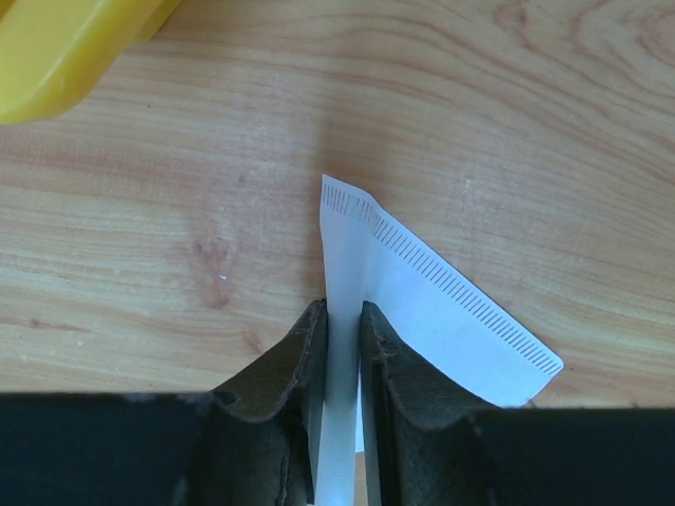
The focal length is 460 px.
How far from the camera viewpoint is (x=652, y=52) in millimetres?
121

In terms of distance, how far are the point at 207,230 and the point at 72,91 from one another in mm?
72

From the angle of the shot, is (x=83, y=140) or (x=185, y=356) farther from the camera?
(x=185, y=356)

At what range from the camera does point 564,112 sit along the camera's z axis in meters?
0.127

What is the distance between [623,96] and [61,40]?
0.440ft

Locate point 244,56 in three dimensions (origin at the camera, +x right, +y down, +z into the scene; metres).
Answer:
(-0.026, -0.054, 0.126)

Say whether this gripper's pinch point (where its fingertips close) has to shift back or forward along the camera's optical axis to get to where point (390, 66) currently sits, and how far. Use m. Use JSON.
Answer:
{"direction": "back", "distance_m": 0.024}

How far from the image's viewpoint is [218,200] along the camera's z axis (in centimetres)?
14.1

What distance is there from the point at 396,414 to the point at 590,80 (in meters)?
0.111

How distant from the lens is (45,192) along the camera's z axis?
142 millimetres

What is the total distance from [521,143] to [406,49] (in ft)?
0.139

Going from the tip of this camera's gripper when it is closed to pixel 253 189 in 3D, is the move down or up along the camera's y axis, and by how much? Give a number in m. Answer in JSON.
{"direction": "up", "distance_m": 0.038}

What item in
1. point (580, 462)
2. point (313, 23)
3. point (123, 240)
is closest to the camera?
point (580, 462)

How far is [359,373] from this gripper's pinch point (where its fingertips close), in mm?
21

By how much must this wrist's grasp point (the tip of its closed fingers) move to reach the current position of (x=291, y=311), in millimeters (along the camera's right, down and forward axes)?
(-17, 1, 4)

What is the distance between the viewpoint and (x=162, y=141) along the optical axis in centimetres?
13.5

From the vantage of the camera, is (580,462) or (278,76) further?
(278,76)

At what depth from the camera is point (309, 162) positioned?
135mm

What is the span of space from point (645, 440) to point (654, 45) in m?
0.129

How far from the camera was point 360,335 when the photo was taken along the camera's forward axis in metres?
0.136

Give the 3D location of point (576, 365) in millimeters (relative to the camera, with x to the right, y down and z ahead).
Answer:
(83, 39, 156)

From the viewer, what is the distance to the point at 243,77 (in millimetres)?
128

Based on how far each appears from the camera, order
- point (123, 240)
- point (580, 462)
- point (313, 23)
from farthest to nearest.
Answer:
1. point (123, 240)
2. point (313, 23)
3. point (580, 462)

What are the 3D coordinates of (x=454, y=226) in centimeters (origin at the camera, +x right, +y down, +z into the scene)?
(3.6, -0.8, 14.0)

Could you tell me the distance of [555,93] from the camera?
125 millimetres

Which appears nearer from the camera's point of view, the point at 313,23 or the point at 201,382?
the point at 313,23

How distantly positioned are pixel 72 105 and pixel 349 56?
0.238ft
